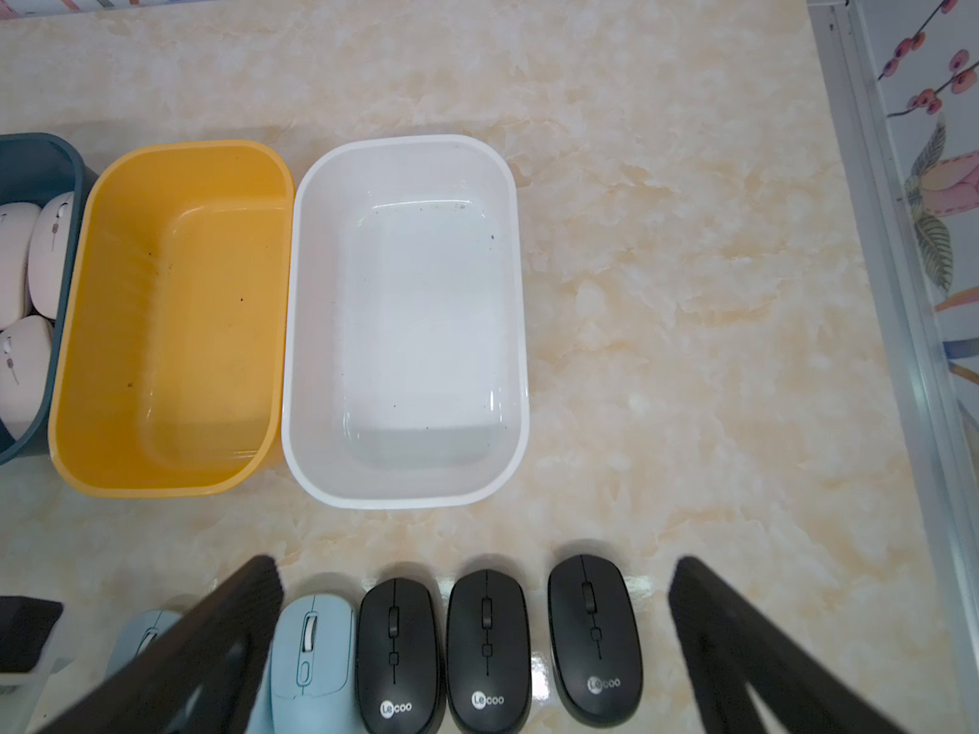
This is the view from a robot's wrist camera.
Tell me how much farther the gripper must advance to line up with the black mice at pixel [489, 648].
0.099 m

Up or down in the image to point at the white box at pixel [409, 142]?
up

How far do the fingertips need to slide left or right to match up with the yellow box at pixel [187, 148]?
left: 0.226 m

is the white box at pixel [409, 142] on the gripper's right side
nope

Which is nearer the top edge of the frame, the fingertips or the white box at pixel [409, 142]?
the white box at pixel [409, 142]

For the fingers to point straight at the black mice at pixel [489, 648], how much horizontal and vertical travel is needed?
right: 0.008 m and down: 0.197 m

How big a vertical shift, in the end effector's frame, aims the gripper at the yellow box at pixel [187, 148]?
up: 0.078 m

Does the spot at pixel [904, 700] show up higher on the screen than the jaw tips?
nope

